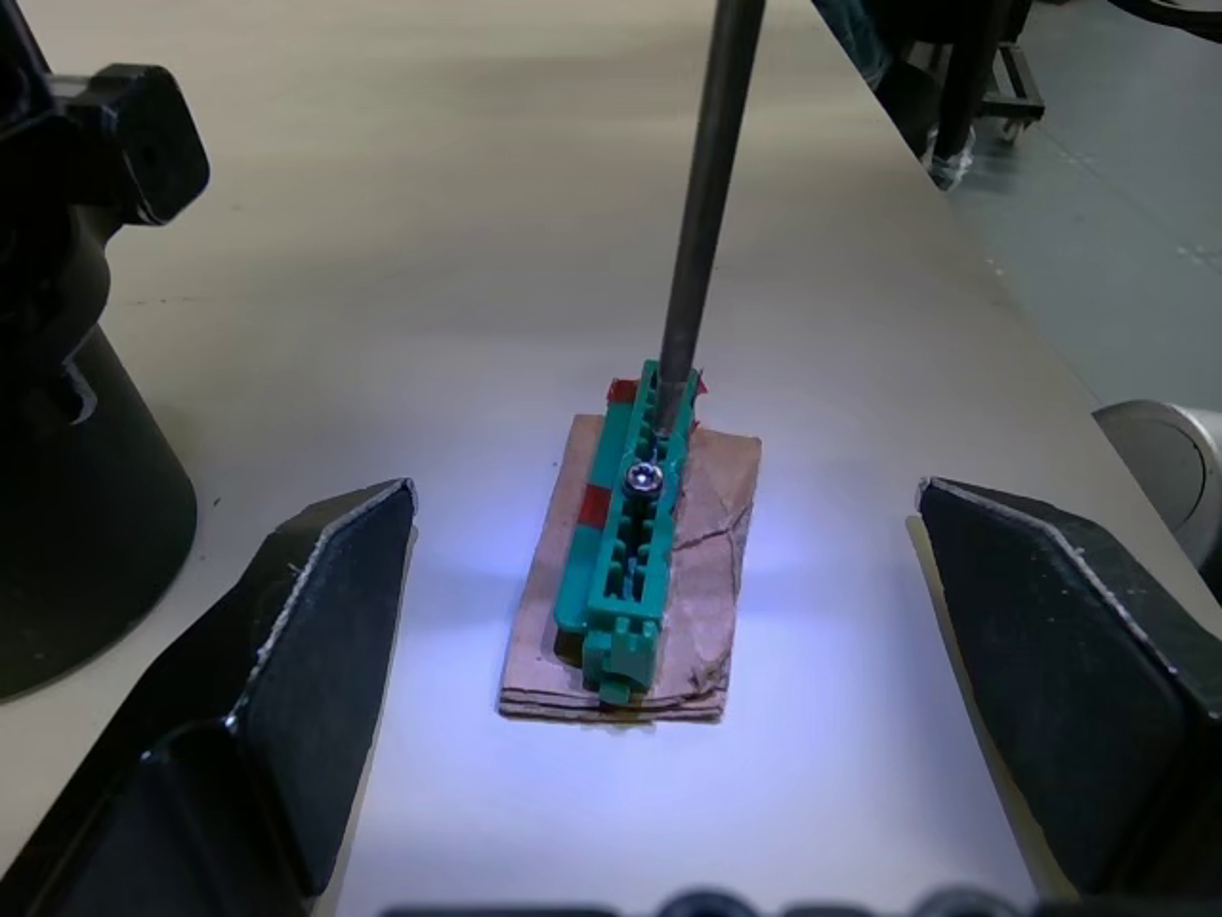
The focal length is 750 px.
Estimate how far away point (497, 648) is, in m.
0.094
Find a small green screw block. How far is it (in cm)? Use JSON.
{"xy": [617, 568], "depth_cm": 8.5}
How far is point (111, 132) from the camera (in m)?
0.067
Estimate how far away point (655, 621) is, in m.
0.082
